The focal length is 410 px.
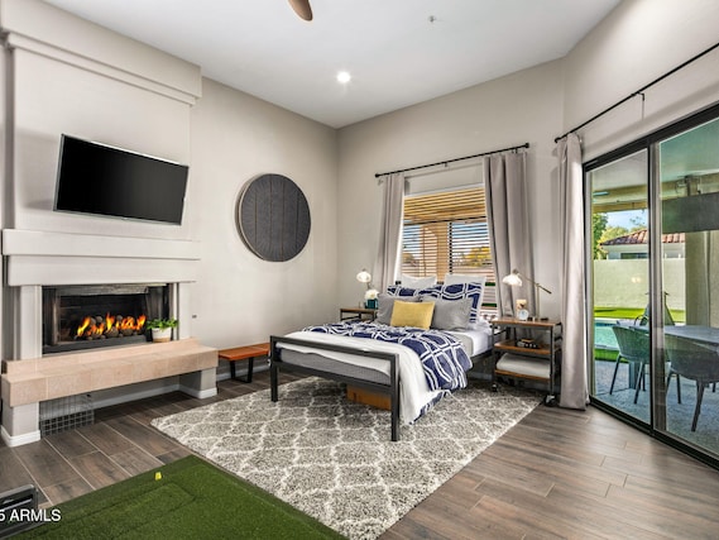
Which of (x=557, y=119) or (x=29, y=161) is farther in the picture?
(x=557, y=119)

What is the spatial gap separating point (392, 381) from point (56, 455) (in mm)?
2372

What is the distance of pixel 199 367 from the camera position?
4049 millimetres

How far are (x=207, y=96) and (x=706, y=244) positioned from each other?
16.1 ft

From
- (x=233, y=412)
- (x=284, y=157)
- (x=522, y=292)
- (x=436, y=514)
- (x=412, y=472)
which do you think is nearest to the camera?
(x=436, y=514)

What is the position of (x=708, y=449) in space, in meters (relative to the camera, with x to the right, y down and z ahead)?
(2.25, 1.16, 2.57)

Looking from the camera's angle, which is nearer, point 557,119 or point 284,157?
point 557,119

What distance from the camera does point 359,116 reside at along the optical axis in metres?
5.91

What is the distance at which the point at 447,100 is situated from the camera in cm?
513

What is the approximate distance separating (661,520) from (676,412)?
1126 millimetres

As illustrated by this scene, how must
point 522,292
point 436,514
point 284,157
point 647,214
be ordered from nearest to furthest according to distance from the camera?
1. point 436,514
2. point 647,214
3. point 522,292
4. point 284,157

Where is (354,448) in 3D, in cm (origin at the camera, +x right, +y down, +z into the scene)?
(-3, 125, 289)

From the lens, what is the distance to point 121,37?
388cm

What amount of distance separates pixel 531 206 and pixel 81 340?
464 centimetres

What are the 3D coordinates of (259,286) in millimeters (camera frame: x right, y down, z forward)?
(-1274, 211, 5320)

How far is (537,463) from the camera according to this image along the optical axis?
2629mm

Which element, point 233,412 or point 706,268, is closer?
point 706,268

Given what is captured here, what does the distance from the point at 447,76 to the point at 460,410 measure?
360 centimetres

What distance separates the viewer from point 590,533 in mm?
1926

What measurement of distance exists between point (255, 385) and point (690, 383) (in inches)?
154

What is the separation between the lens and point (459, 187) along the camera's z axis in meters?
5.08

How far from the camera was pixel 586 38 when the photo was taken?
376cm

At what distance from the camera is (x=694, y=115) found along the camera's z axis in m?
2.58
